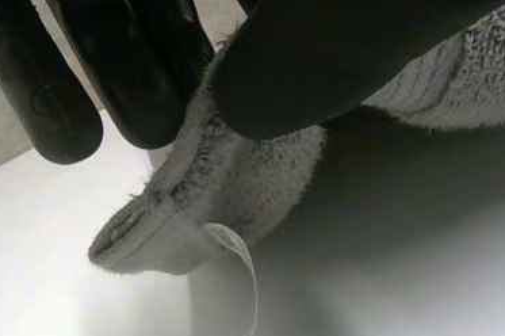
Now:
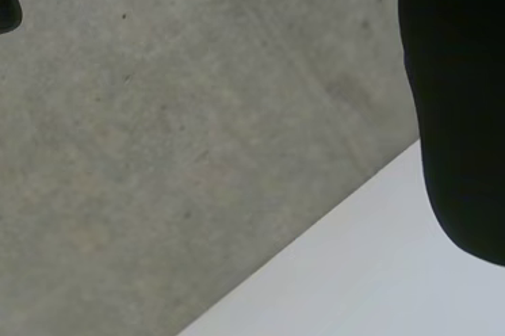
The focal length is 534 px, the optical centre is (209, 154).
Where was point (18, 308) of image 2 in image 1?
out of view
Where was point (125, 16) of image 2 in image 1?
out of view
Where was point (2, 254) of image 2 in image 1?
out of view
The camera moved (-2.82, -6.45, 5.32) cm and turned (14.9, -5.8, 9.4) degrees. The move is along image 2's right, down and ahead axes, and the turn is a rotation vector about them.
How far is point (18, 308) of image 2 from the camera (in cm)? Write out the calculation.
In image 1: out of view, so can't triangulate
Depth by eye ≈ 55.9 cm
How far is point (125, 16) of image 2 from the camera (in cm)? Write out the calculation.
In image 1: out of view, so can't triangulate
Depth by eye ≈ 58.2 cm
